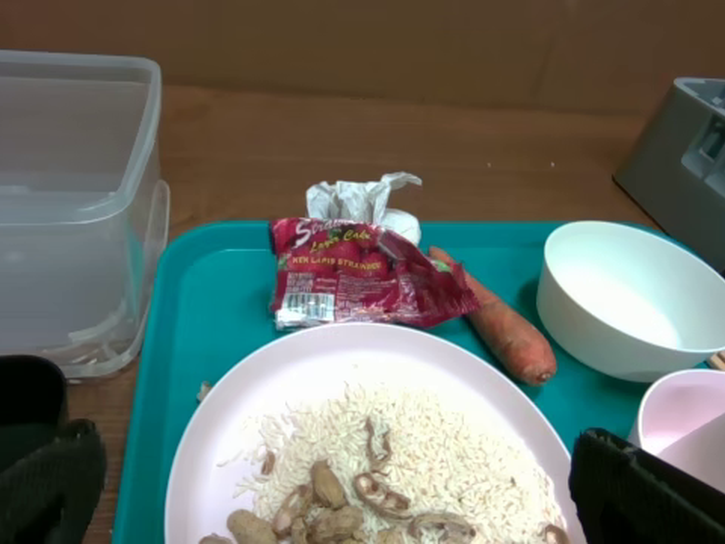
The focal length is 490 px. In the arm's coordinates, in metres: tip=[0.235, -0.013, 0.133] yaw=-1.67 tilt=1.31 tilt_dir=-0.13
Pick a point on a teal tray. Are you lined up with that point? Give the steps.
Teal tray: at (209, 325)
Spot straight below the gripper: below the picture
Error right in the picture ≈ -0.063 m
Error up in the picture ≈ 0.155 m
Picture right, in the arm's axes = (cos(yaw), sin(yaw)) = (cos(-1.67), sin(-1.67)) = (-0.099, -0.995)
Picture up, in the arm's axes = (-sin(yaw), cos(yaw)) = (0.995, -0.099)
Move = error right × picture right + error up × picture up = -0.063 × (-0.099, -0.995) + 0.155 × (0.995, -0.099) = (0.160, 0.047) m
Goal = tip + move = (0.235, -0.013) + (0.160, 0.047) = (0.395, 0.034) m
Length of the move = √(0.160² + 0.047²) = 0.167 m
Lined up (within 0.02 m)? 0.167 ≥ 0.02, so no
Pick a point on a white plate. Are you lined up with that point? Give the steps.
White plate: at (299, 369)
Spot straight below the gripper: below the picture
Error right in the picture ≈ -0.006 m
Error up in the picture ≈ 0.116 m
Picture right, in the arm's axes = (cos(yaw), sin(yaw)) = (cos(-1.67), sin(-1.67)) = (-0.099, -0.995)
Picture up, in the arm's axes = (-sin(yaw), cos(yaw)) = (0.995, -0.099)
Move = error right × picture right + error up × picture up = -0.006 × (-0.099, -0.995) + 0.116 × (0.995, -0.099) = (0.116, -0.006) m
Goal = tip + move = (0.235, -0.013) + (0.116, -0.006) = (0.351, -0.019) m
Length of the move = √(0.116² + (-0.006)²) = 0.116 m
Lined up (within 0.02 m)? 0.116 ≥ 0.02, so no
